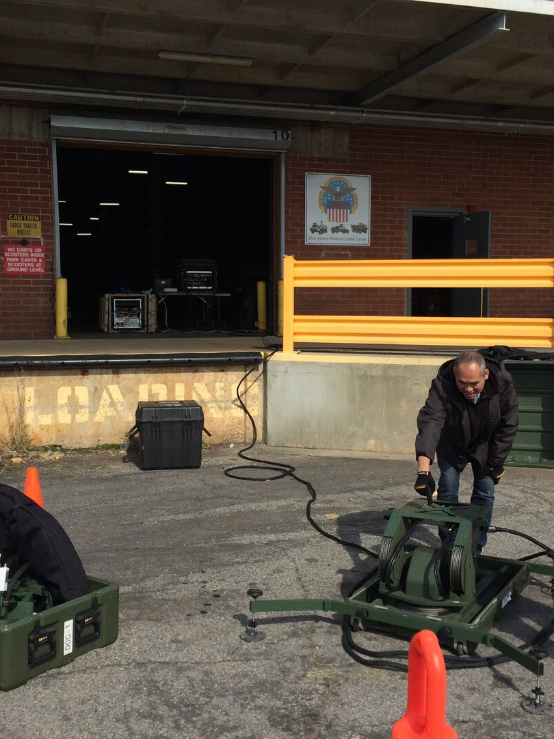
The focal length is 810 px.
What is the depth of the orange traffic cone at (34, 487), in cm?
623.8
